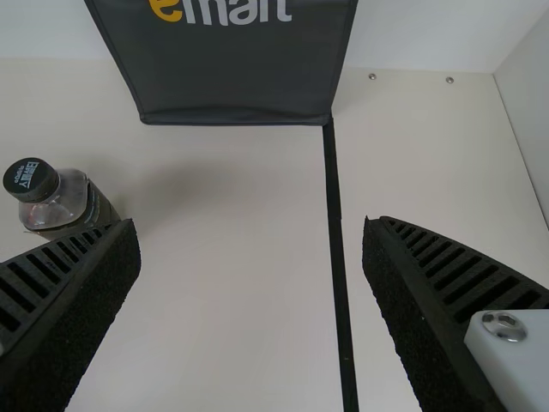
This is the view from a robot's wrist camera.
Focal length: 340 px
Once the photo is flipped left to right, which side of the frame holds the bottle @ (62, 203), left or right?
right
Does hugging the right side of the frame give more or less clearance from the bottle @ (62, 203) than hugging the left side?
more
